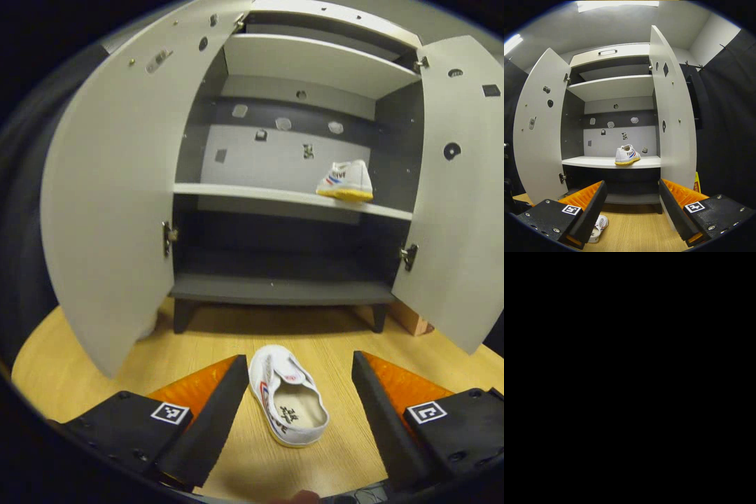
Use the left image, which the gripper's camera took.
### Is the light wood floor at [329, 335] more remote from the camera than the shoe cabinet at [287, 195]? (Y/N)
Y

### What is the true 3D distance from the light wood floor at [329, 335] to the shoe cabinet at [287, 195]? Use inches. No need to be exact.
14 inches

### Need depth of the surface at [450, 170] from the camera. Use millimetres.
250 millimetres

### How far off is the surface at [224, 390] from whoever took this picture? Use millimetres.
104 millimetres

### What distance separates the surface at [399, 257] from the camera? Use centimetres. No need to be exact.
42 centimetres

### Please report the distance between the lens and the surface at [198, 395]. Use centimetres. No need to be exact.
10 centimetres

